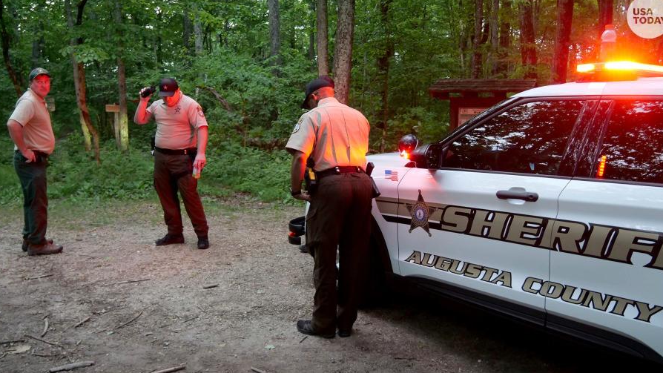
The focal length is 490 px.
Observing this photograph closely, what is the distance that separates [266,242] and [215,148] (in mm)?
7080

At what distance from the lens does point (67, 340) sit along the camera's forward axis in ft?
11.7

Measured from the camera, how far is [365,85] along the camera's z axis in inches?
548

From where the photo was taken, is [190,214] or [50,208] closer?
[190,214]

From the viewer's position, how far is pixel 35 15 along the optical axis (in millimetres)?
13455

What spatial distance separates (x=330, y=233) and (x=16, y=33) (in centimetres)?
1812

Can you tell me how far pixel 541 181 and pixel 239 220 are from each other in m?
5.51

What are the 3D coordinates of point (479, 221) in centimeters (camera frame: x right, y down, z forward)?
(94, 22, 313)

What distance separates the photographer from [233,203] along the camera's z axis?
9169 mm

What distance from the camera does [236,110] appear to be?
550 inches

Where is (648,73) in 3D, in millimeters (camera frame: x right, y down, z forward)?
(1957, -696, 3026)

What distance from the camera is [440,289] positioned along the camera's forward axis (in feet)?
11.2

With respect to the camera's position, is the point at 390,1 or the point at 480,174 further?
the point at 390,1

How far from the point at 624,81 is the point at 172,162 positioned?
15.0 ft

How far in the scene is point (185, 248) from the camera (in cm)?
600

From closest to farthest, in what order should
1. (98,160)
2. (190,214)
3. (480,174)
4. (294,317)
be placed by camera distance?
(480,174), (294,317), (190,214), (98,160)

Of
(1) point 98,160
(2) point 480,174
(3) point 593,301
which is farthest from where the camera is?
(1) point 98,160

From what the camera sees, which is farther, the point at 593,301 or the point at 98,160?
the point at 98,160

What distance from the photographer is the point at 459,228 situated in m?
3.25

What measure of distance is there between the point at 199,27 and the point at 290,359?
22230 millimetres

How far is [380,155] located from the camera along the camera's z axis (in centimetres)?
477

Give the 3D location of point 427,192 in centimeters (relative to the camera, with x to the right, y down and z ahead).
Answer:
(68, 4, 348)

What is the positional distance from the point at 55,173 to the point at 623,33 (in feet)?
50.2
